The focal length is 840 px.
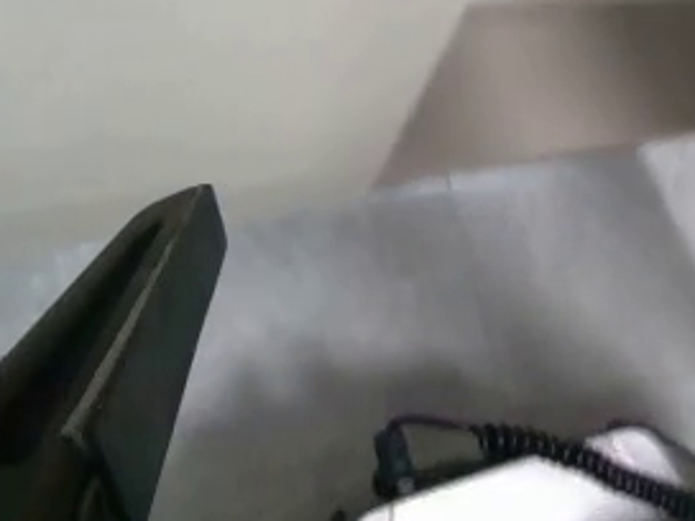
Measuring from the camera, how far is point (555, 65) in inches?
33.33

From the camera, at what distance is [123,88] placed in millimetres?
488

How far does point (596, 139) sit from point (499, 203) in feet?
0.43

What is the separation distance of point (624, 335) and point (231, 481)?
448mm

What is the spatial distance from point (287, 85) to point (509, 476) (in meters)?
0.31

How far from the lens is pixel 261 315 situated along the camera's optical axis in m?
0.84

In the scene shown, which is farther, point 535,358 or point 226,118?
point 535,358

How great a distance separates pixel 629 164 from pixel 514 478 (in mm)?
517

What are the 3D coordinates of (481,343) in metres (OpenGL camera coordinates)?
(0.144, -0.089, -0.875)

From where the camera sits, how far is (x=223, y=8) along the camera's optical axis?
1.390 feet

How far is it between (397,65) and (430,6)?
7.5cm

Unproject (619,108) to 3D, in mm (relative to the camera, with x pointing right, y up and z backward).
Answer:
(293, 164, -862)

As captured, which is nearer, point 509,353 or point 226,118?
point 226,118

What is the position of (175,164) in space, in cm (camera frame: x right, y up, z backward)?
(-12.0, 6.8, -61.7)

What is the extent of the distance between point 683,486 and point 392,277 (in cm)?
37.3

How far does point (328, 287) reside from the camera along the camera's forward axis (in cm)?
85.8

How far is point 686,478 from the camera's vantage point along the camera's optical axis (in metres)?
0.62

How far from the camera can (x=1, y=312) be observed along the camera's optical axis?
0.79m

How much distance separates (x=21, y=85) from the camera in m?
0.46

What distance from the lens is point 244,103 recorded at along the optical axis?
1.773 ft

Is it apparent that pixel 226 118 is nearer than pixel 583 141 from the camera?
Yes
